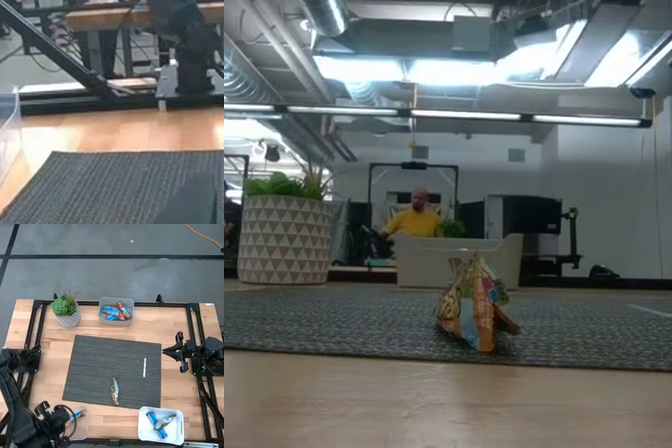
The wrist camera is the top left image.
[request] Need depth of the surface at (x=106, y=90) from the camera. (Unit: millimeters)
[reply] About 777 mm
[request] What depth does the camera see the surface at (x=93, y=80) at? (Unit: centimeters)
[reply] About 77.2 cm
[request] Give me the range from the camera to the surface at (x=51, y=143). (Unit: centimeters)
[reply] About 67.2 cm
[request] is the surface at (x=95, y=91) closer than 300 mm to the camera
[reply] Nope
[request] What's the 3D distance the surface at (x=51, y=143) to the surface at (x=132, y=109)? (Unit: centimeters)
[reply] About 16.4 cm
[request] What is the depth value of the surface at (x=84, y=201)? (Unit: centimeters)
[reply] About 50.4 cm
